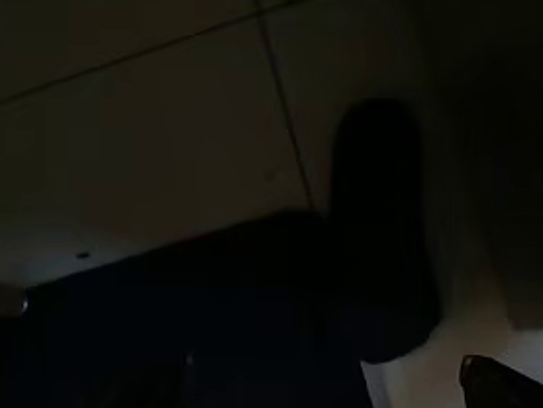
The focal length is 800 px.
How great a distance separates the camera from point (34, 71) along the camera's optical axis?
0.654 m

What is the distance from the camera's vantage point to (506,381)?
0.328 ft

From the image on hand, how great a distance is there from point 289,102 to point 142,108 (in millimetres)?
116

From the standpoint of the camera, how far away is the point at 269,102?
62.3 centimetres

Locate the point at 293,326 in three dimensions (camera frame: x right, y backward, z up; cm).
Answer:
(1.6, -58.4, -9.1)

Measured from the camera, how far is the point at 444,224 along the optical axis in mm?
584

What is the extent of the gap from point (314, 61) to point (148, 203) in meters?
0.168

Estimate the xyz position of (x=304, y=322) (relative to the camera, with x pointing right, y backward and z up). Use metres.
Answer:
(0.024, -0.583, -0.088)

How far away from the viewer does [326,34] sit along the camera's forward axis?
625 mm

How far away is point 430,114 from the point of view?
59.7 centimetres

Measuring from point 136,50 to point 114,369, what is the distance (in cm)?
25.2

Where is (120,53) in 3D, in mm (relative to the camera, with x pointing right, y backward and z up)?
(-120, -647, 118)

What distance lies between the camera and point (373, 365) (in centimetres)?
57.0

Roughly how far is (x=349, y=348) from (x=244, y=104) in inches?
8.00

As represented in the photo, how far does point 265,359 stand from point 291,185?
0.133 metres

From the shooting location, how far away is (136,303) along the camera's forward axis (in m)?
0.604

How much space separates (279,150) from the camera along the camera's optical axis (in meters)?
0.615

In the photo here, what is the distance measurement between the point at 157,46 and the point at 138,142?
7.9 centimetres
